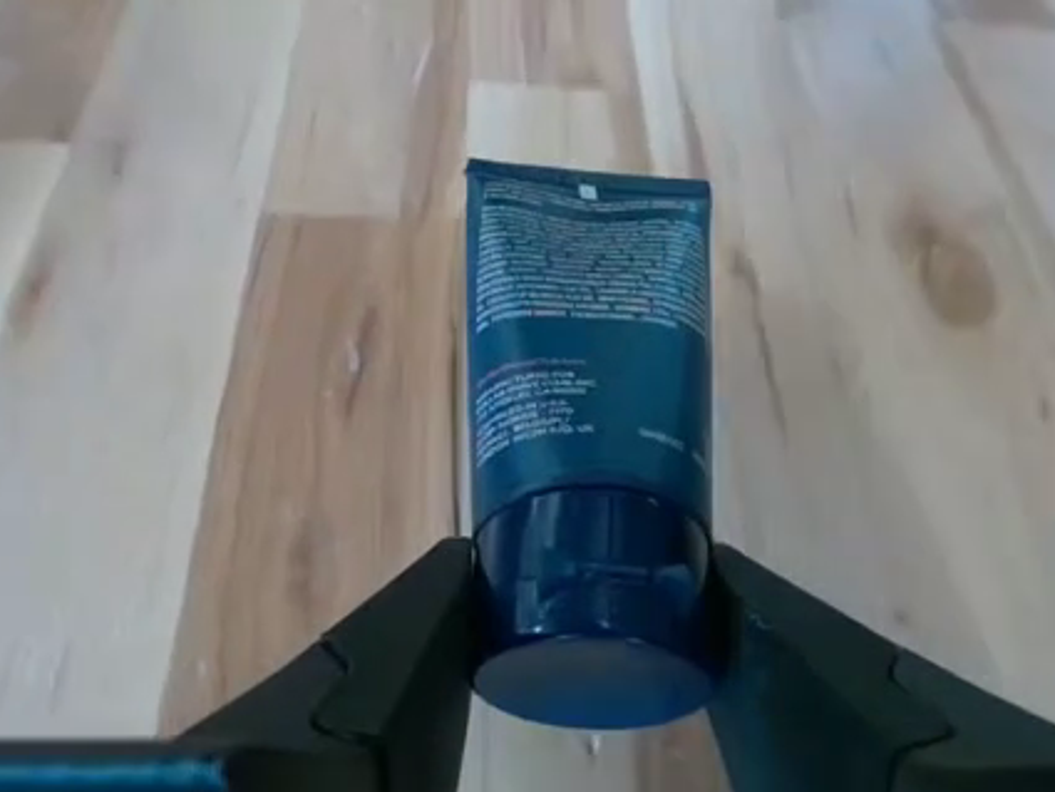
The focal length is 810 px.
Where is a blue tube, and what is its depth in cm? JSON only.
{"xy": [587, 239], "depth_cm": 12.9}
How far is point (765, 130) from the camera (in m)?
0.200
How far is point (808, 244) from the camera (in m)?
0.180
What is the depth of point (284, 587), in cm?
12.9
